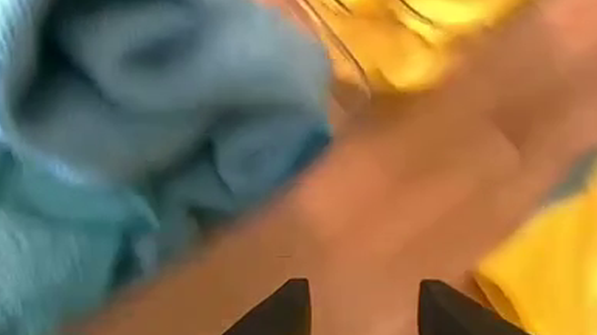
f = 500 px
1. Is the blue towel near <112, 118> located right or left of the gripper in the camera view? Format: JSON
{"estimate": "left"}
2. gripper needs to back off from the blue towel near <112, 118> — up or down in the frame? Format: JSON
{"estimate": "down"}
